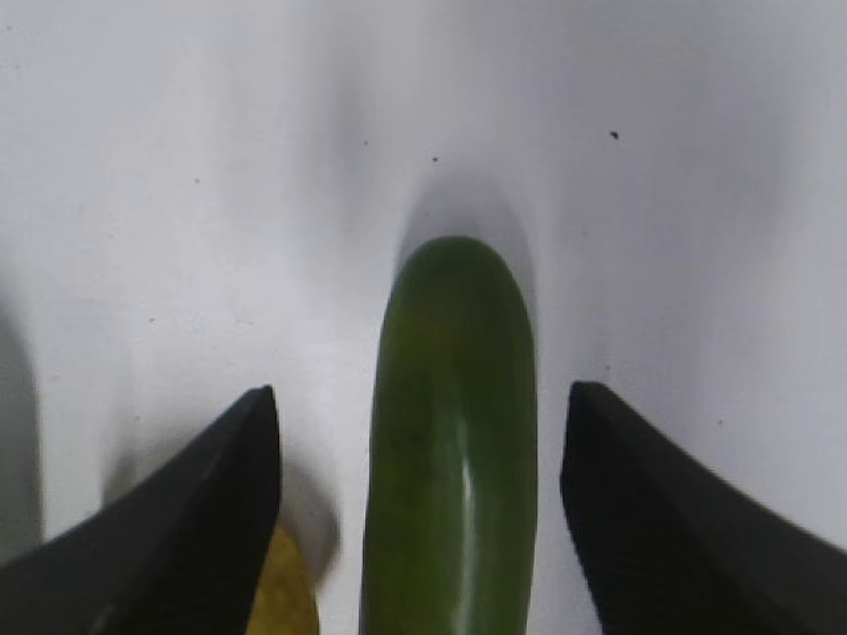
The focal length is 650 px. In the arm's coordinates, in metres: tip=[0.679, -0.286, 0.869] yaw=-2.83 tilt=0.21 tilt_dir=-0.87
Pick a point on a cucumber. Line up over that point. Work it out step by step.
Cucumber: at (450, 451)
Where the gripper would land: (428, 372)
Error right in the picture ≈ 0.005 m
Error up in the picture ≈ -0.018 m
Picture right, in the arm's axes = (cos(yaw), sin(yaw)) = (cos(-2.83), sin(-2.83)) = (-0.952, -0.307)
Picture up, in the arm's axes = (-sin(yaw), cos(yaw)) = (0.307, -0.952)
Move = error right × picture right + error up × picture up = 0.005 × (-0.952, -0.307) + (-0.018) × (0.307, -0.952) = (-0.010, 0.016) m
Goal = tip + move = (0.679, -0.286) + (-0.010, 0.016) = (0.669, -0.270) m
Length of the move = √((-0.010)² + 0.016²) = 0.019 m
Lined up before the move (within 0.02 m)? 0.019 < 0.02, so yes
